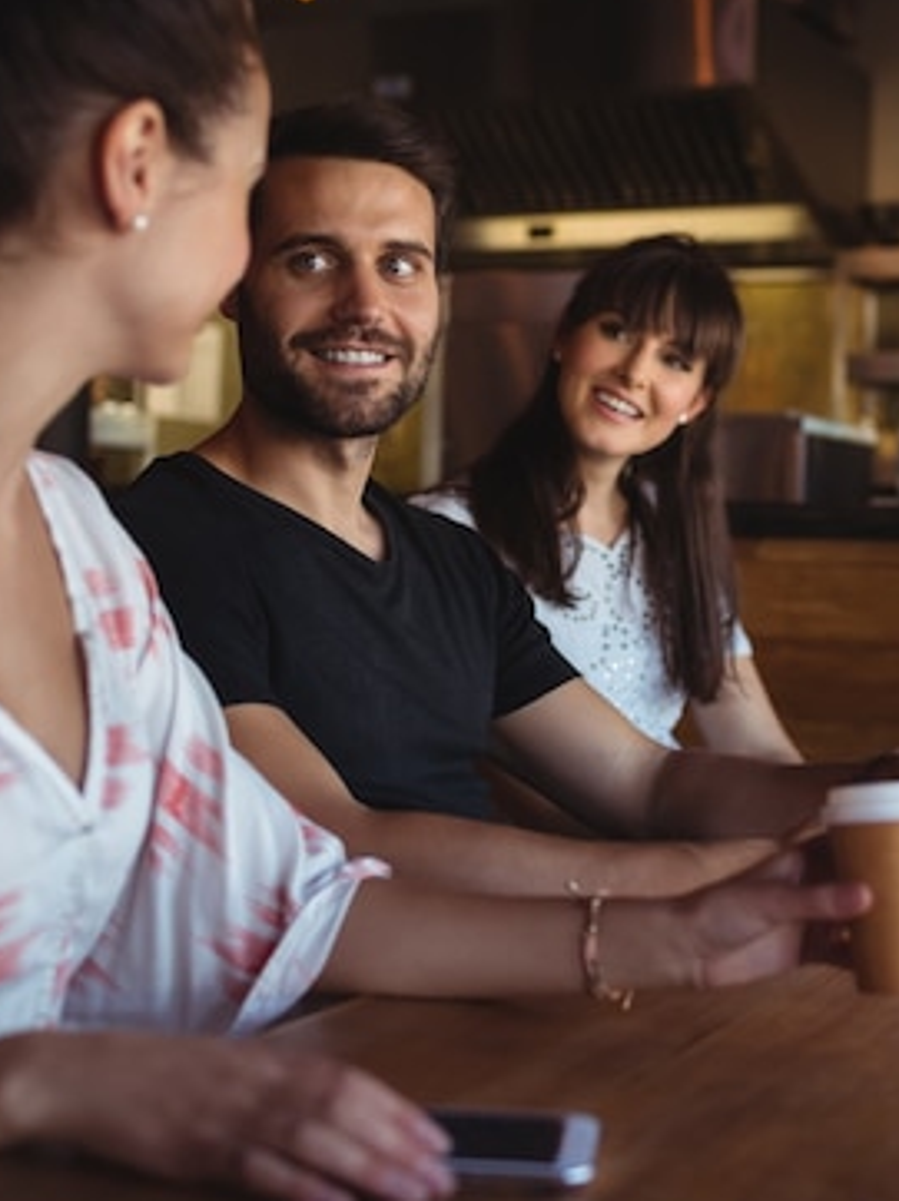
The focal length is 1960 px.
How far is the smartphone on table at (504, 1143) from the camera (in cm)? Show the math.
Opposite edges: (429, 1117), (600, 1122)
True span ≈ 8.0 cm
Span in the image = √((600 − 429)² + (1122 − 1117)²) = 171 px
Distance from the camera = focal length × true span ÷ span in the image = 1960 × 8.0 ÷ 171 = 91.7 cm
